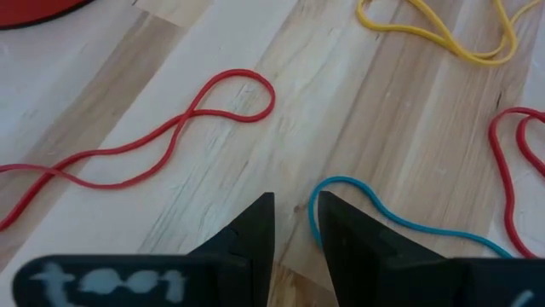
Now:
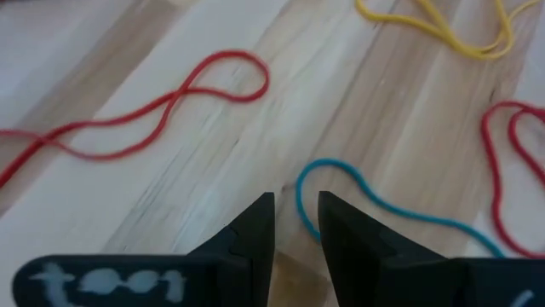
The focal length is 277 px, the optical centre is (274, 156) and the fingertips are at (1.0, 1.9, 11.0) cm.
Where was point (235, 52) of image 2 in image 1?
[239, 71]
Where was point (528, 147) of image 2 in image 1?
[538, 154]
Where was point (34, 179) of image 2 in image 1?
[46, 212]
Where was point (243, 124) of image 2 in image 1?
[251, 146]
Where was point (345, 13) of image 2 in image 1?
[346, 25]
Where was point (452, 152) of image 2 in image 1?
[462, 161]
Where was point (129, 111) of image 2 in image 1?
[136, 137]
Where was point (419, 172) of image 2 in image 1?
[430, 185]
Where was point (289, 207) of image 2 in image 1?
[303, 227]
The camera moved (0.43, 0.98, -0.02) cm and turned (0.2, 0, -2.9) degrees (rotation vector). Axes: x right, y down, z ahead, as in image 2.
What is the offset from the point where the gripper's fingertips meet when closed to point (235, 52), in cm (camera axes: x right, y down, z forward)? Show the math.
In image 1: (239, 71)
Lens distortion: small
Without the rotation = (239, 71) rotated by (-0.2, 0, 2.9) degrees = (243, 70)
Parallax in y = 70 - 52 = 18 px
Pixels from centre = 70 - 156 = -86 px
Depth = (focal length × move down - pixels from centre × move ahead) / parallax = (277 × 0.98 - (-86) × (-0.02)) / 18 = (271.46 - 1.72) / 18 = 269.74 / 18 = 15.0 cm
Right of the camera = (x - centre x) × depth / focal length = (235 - 274) × 15.0 / 277 = -2.1 cm
Down from the camera = (y - centre y) × depth / focal length = (52 - 156) × 15.0 / 277 = -5.6 cm
Offset = (right, down, depth) - fingertips = (-2.1, -5.6, 15.0) - (1.0, 1.9, 11.0) = (-3.1, -7.5, 4.0) cm
Between the fingers? no
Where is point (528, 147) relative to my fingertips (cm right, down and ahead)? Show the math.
In image 1: (538, 154)
Lens distortion: small
Without the rotation = (538, 154) rotated by (-0.2, 0, 2.9) degrees = (538, 168)
Parallax in y = 168 - 147 = 21 px
Pixels from centre = 168 - 156 = 12 px
Depth = (focal length × move down - pixels from centre × move ahead) / parallax = (277 × 0.98 - 12 × (-0.02)) / 21 = (271.46 - (-0.24)) / 21 = 271.7 / 21 = 12.9 cm
Right of the camera ≈ 12.0 cm
Down from the camera ≈ -0.4 cm
Offset = (right, down, depth) - fingertips = (12.0, -0.4, 12.9) - (1.0, 1.9, 11.0) = (11.0, -2.3, 1.9) cm
Between the fingers? no
